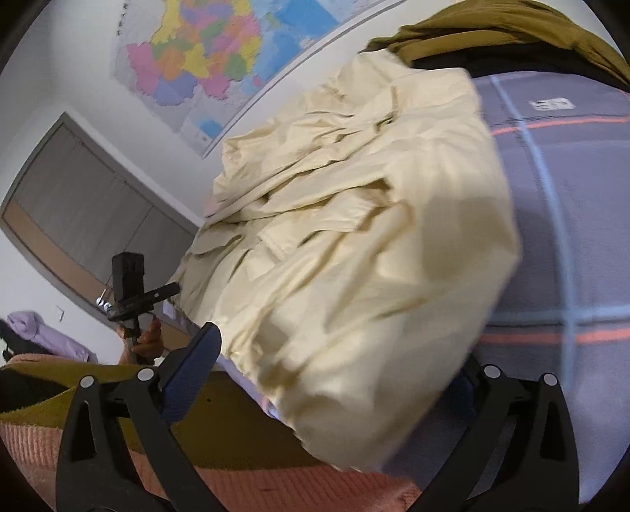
[INFO] point (510, 323) vs point (149, 100) farther: point (149, 100)
[INFO] further back: point (149, 208) or point (399, 277): point (149, 208)
[INFO] farther object (point (415, 399) | point (441, 190)): point (441, 190)
[INFO] camera-to-point (511, 175) distance (m): 0.11
[INFO] est. distance point (399, 277) to point (441, 190) (m): 0.05
